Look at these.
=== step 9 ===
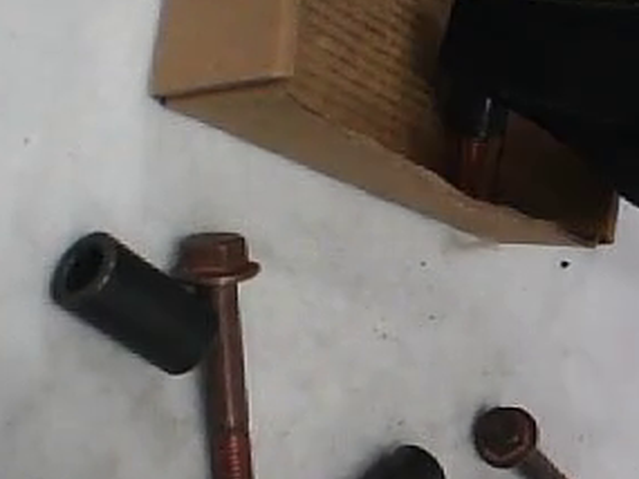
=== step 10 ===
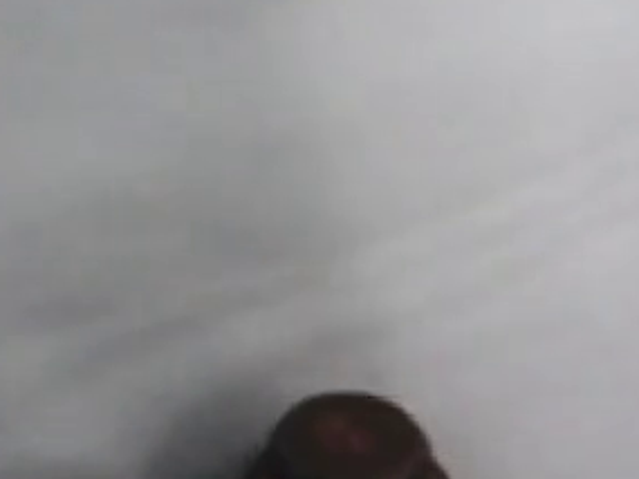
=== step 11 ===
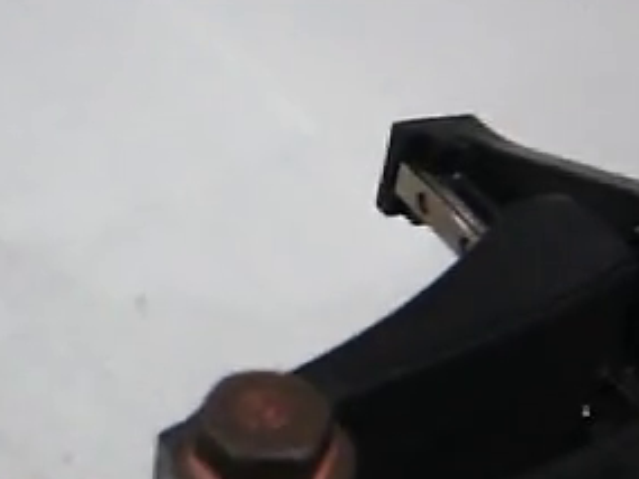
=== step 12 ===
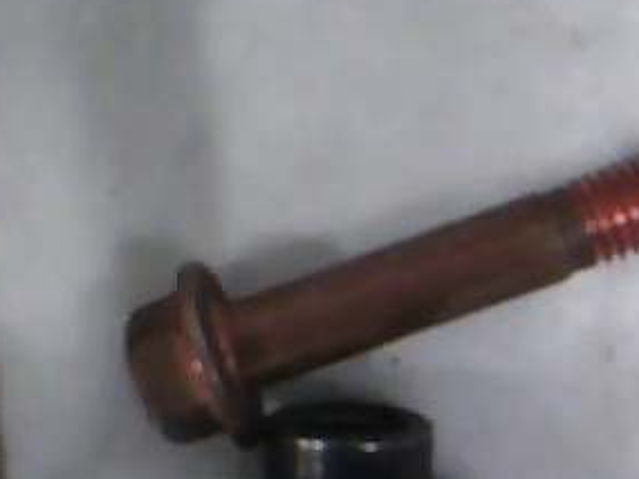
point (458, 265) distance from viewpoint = 11.4 centimeters.
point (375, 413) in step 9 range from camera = 31.2 centimeters.
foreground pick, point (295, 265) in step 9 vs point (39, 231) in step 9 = Point (39, 231) in step 9.
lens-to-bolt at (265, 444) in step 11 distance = 12.3 centimeters.
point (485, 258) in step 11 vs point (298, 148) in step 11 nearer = Point (485, 258) in step 11.
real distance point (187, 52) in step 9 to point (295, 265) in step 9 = 6.8 centimeters.
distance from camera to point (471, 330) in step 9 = 35.0 centimeters.
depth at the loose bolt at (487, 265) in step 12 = 11.4 centimeters.
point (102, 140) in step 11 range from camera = 61.2 centimeters.
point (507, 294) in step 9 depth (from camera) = 36.7 centimeters.
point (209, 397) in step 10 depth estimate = 11.4 centimeters.
